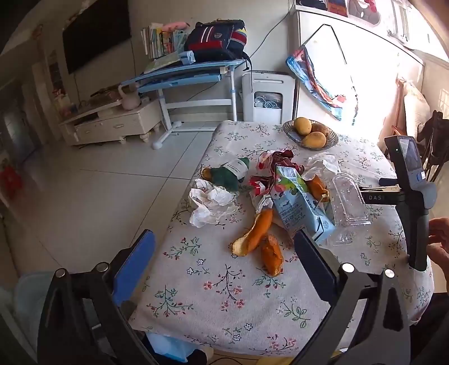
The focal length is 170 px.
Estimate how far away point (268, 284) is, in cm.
17.3
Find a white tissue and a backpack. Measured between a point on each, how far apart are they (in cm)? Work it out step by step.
White tissue: pixel (214, 202), depth ≈ 24.0 cm
Backpack: pixel (217, 40), depth ≈ 66.8 cm
Gap across the image ≈ 76.0 cm
Depth gap = 66.8 - 24.0 = 42.8 cm
Straight-line distance = √(gap across the image² + depth gap²) = √(76.0² + 42.8²) = 87.2 cm
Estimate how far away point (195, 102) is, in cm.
119.1
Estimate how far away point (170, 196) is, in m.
0.88
